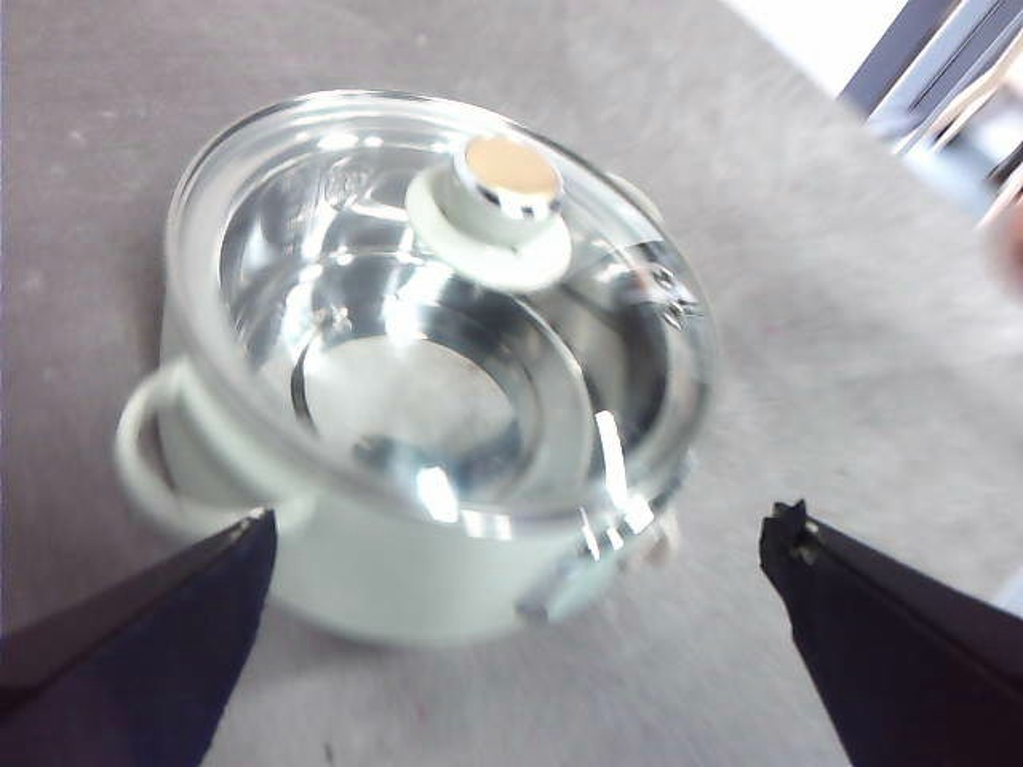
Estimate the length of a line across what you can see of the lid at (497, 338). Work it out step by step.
Real size ≈ 23.3 cm
Edge pixels: (175, 200), (698, 424)
Size in pixels = √((698 − 175)² + (424 − 200)²) = 569 px
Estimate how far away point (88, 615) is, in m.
0.076
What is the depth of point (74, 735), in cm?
6.7
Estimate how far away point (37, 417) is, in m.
0.361
